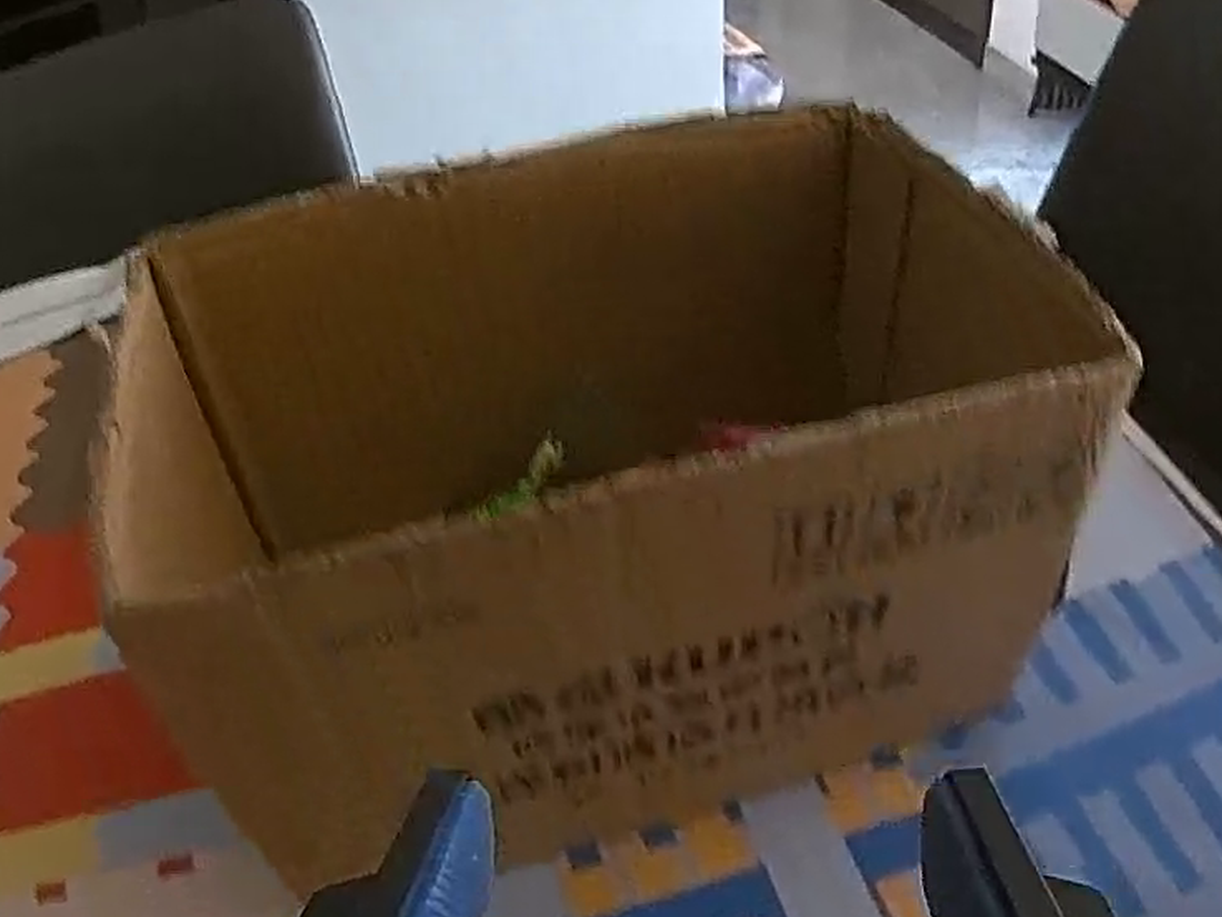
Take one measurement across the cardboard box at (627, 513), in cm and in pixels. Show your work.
True size ≈ 20.4 cm
Edge pixels: (540, 147), (700, 816)
Apparent size = √((700 - 540)² + (816 - 147)²) = 688 px
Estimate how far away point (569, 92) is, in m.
1.343
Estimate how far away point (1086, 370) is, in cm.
21.1
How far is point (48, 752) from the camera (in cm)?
31.3
